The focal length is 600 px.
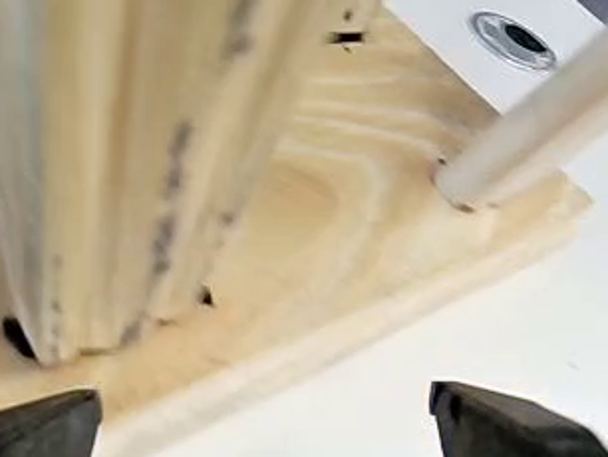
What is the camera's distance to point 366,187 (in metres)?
0.207

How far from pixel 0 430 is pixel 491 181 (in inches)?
6.56

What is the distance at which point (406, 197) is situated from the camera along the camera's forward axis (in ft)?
0.689

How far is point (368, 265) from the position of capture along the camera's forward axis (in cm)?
18.3

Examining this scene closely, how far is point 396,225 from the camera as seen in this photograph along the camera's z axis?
0.199 meters

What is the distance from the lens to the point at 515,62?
375 millimetres

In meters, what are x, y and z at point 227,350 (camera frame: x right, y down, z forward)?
(-0.019, 0.030, 0.146)

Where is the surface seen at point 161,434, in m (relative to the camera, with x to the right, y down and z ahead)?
(-0.034, 0.049, 0.138)

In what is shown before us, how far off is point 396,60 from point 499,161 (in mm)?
89

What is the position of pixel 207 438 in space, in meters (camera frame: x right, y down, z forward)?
(-0.025, 0.054, 0.148)

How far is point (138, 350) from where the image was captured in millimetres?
137

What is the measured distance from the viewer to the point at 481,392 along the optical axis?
93 millimetres

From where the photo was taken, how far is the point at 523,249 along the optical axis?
0.738 feet

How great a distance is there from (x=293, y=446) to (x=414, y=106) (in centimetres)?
14.7

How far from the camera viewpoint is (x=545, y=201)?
0.232 meters
